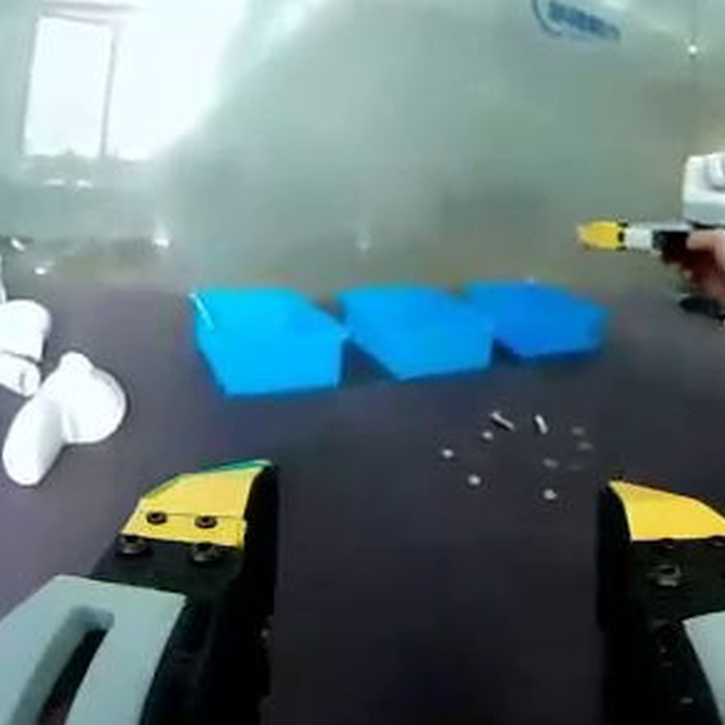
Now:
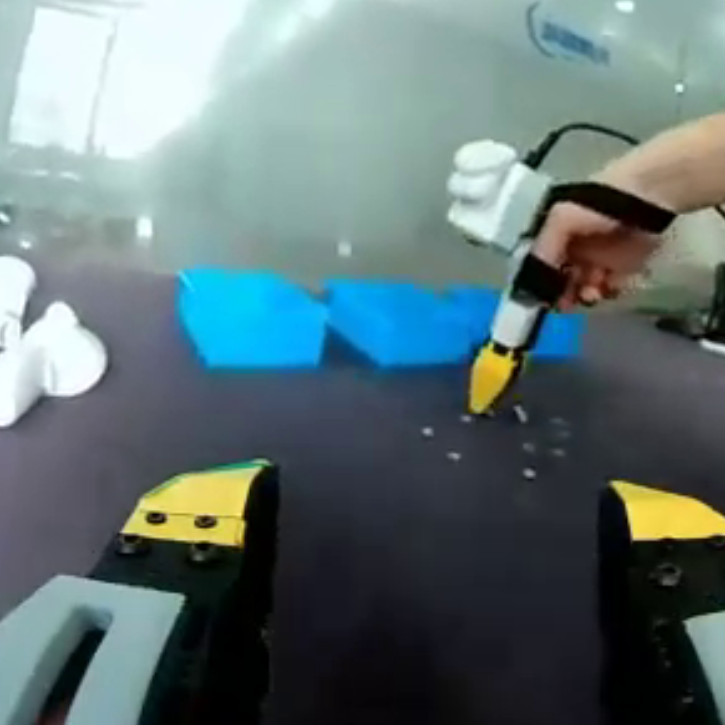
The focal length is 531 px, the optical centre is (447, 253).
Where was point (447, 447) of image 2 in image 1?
[467, 467]
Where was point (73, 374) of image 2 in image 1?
[93, 422]
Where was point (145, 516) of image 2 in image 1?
on the gripper
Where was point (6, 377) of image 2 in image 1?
[27, 434]
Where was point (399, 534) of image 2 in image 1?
[419, 566]
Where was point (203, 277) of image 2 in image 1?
[216, 300]
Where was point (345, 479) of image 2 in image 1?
[365, 509]
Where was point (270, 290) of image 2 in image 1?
[286, 303]
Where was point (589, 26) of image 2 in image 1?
out of view
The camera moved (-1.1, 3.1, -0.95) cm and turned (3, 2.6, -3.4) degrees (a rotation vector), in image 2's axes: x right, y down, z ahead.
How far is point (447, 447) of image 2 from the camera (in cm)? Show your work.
Same point in image 1: (467, 467)
Lens distortion: too large to triangulate
Depth by eye ≈ 34.5 cm
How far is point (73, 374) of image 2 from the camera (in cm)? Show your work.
Same point in image 1: (93, 422)
Lens distortion: too large to triangulate
Depth by eye ≈ 28.4 cm
